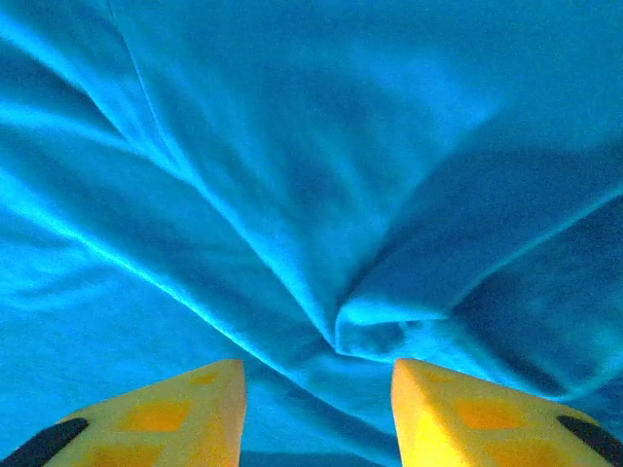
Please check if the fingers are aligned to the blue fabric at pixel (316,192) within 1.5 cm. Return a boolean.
False
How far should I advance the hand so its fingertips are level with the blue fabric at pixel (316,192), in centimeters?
6.3
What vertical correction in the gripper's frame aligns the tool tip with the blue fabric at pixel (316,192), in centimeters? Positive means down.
-2.6
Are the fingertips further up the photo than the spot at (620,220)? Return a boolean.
False
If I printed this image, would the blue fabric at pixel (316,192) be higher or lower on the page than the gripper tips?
Higher
